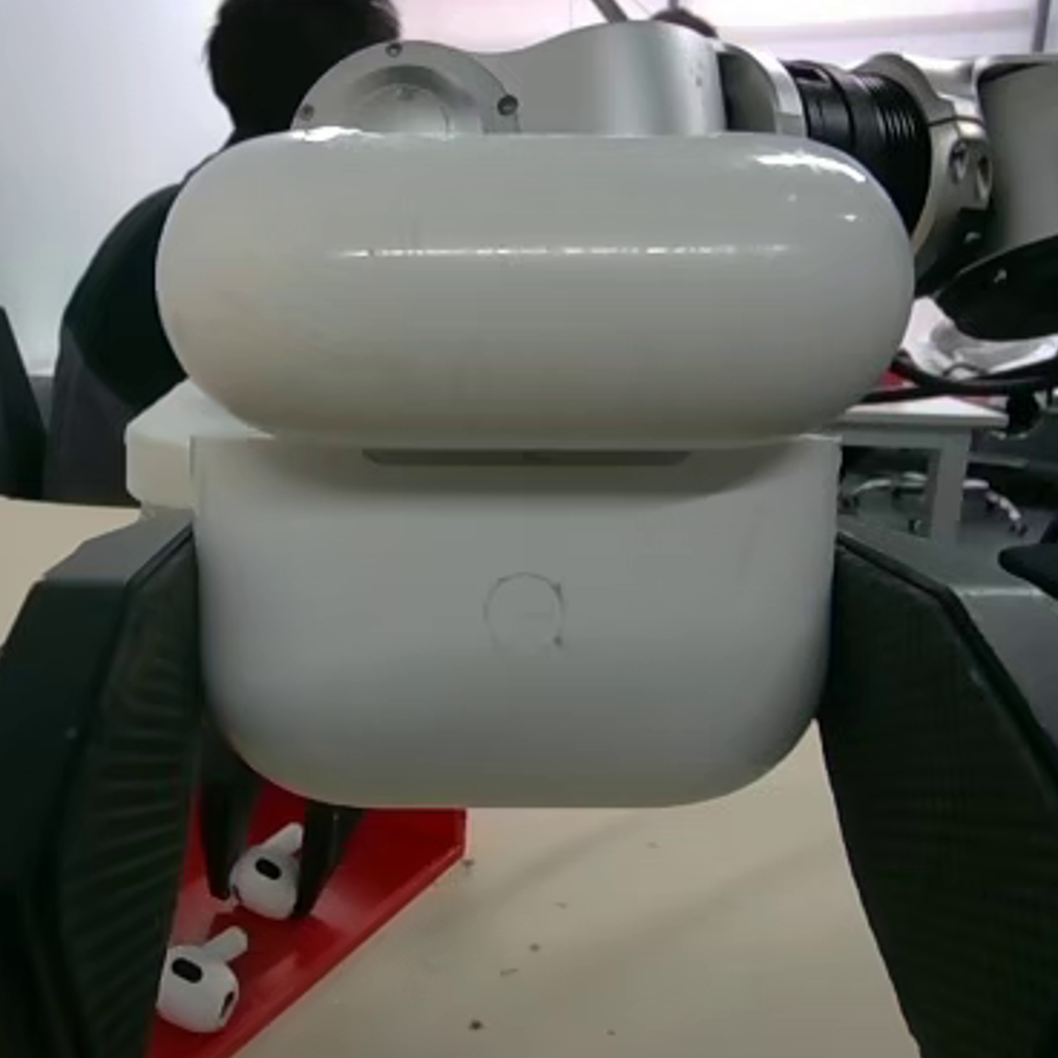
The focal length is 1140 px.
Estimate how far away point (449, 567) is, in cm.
8.5
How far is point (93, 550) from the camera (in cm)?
8.7
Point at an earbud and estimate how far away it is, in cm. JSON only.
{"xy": [196, 993], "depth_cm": 23.2}
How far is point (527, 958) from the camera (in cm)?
28.4
